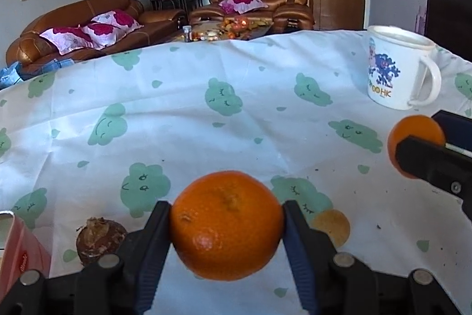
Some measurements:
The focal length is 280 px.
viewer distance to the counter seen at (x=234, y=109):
33.5 cm
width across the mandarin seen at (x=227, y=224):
4.5 cm
